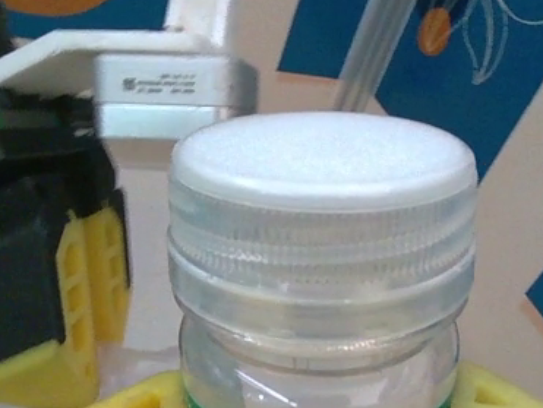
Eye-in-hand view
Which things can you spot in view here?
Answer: Capped clear bottle, yellow gripper parts, black equipment, silver-grey block, patterned background
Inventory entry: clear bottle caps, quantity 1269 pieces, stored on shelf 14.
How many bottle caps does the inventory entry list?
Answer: The entry lists 1269 pieces.
Depth to the spot at pixel (332, 73), please. No need to be exact.
Answer: 83 centimeters
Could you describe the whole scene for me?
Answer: A clear plastic bottle with a ribbed, whitish cap fills the front of the view, with yellow gripper parts near its base. To the left is black and yellow equipment, with a silver-grey block bearing small printed text above it. The background has blue, beige and orange patterned areas.
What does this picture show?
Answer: It shows a close-up of the top of a clear plastic bottle with a whitish cap, with yellow and black robotic equipment around it.
